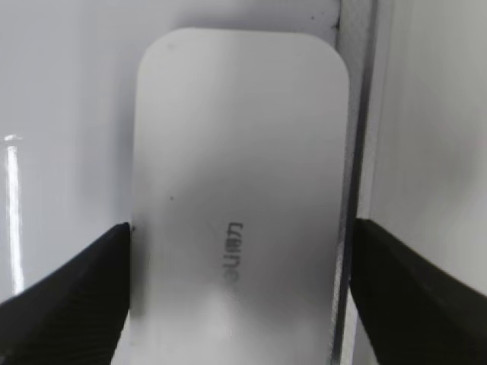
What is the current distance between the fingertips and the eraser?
approx. 0.9 in
